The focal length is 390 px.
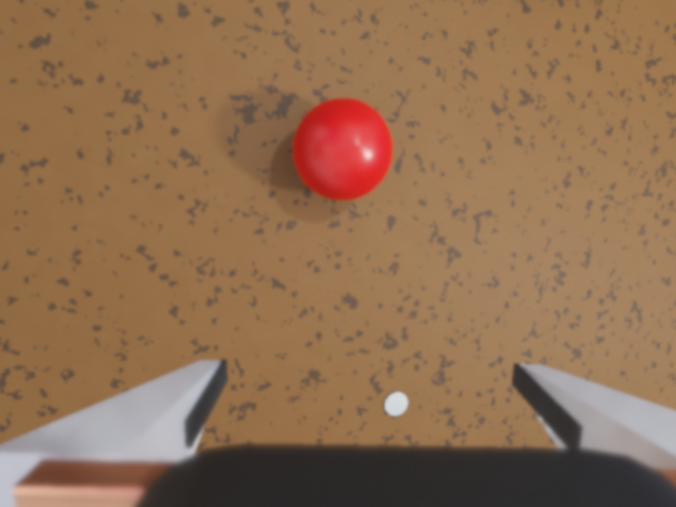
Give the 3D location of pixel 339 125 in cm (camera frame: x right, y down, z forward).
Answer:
(0.1, -7.5, 23.0)

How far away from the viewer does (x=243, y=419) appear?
0.983 feet

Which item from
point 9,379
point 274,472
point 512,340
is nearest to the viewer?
point 274,472

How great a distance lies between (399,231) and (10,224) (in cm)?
26.9

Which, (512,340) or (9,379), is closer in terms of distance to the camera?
(9,379)

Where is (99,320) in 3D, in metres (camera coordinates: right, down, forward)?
(-0.165, 0.046, 0.266)

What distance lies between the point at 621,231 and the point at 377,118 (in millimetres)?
282

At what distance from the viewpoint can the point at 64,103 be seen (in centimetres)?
24.6

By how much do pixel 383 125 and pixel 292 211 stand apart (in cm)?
9.2

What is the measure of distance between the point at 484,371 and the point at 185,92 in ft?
1.083

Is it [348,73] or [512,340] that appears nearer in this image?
[348,73]

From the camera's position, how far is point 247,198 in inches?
11.11

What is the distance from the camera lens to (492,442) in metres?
0.362

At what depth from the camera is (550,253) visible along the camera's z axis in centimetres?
35.5

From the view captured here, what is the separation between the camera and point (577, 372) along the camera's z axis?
378 millimetres

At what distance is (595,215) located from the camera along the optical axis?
0.363 m

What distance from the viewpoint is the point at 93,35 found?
24.6 centimetres
